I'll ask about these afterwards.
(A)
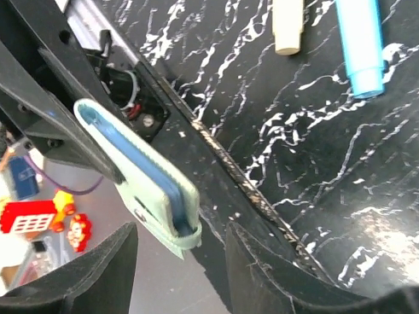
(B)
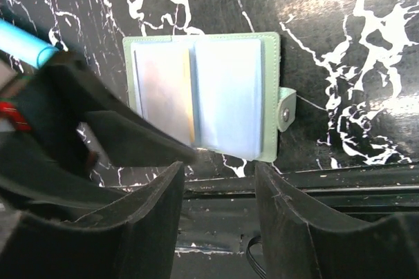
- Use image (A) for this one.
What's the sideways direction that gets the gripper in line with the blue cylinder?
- Right
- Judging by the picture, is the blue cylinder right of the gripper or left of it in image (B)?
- Left
